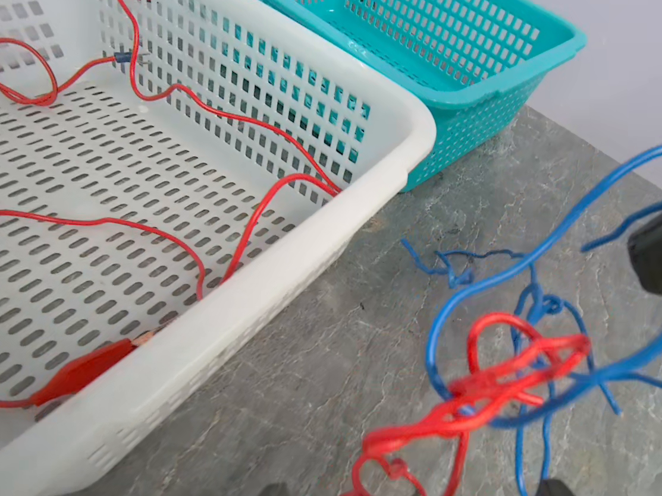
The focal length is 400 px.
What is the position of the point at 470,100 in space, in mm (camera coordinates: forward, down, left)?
(242, -85, -87)

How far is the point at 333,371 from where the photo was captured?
235mm

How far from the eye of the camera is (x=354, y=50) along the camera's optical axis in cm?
25.8

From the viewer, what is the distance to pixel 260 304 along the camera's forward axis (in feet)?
0.452

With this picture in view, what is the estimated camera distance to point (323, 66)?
255mm

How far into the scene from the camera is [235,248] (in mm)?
281

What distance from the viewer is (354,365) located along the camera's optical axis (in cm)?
23.8

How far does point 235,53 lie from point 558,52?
25.3cm

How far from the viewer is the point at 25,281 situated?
0.253 m

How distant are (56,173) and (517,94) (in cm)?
35.6

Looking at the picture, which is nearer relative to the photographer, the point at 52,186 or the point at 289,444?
the point at 289,444

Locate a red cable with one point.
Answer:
[508, 372]

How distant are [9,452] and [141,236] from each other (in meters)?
0.184

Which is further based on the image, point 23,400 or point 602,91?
point 602,91

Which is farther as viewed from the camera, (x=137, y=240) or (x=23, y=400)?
(x=137, y=240)

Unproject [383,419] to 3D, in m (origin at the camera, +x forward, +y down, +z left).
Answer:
(0.218, 0.090, -0.030)

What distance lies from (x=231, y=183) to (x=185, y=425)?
0.545ft

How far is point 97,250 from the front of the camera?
27.3cm
